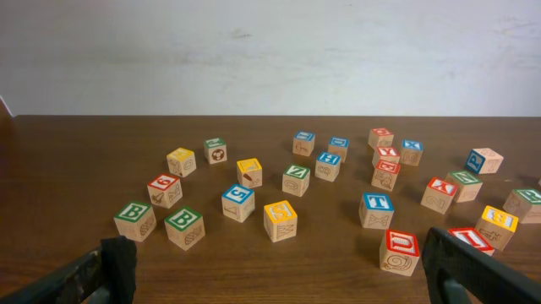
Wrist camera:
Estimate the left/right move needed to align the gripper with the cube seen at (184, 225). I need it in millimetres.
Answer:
left 92
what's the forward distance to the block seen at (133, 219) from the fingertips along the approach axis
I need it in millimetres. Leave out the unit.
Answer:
165
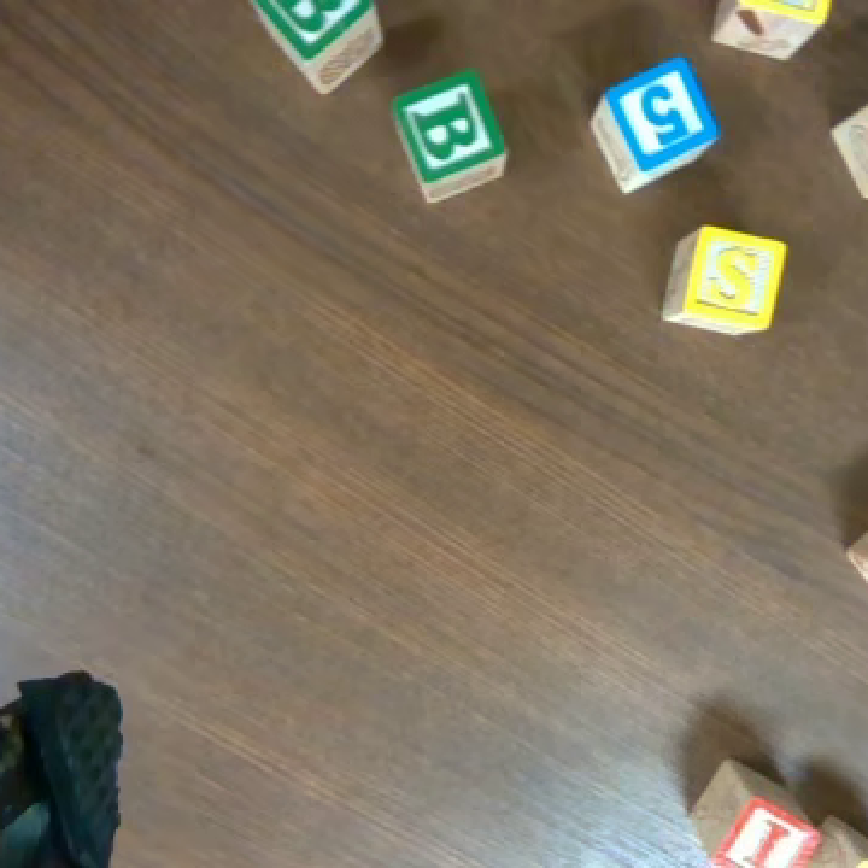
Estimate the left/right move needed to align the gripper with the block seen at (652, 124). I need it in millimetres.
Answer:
right 49
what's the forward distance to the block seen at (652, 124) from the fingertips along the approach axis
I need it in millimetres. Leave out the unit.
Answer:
209
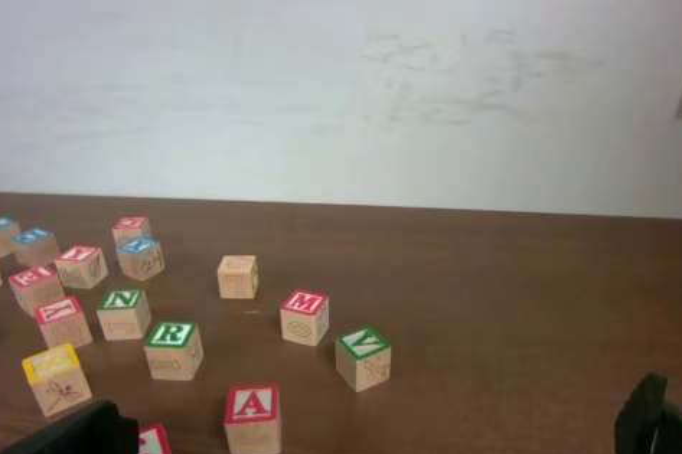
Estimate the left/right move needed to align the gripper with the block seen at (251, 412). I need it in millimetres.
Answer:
left 61
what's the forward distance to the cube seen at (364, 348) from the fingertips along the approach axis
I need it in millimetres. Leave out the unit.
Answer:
201
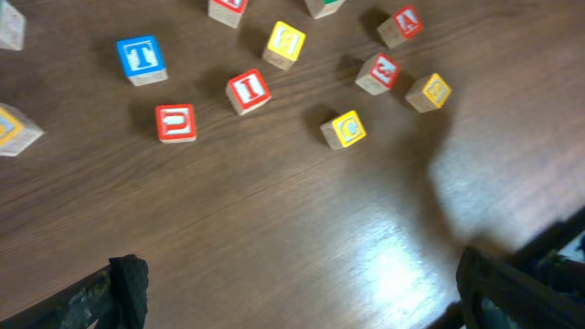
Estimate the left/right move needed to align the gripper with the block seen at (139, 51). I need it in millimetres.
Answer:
left 129
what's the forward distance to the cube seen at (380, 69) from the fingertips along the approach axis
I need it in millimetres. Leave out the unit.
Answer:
260
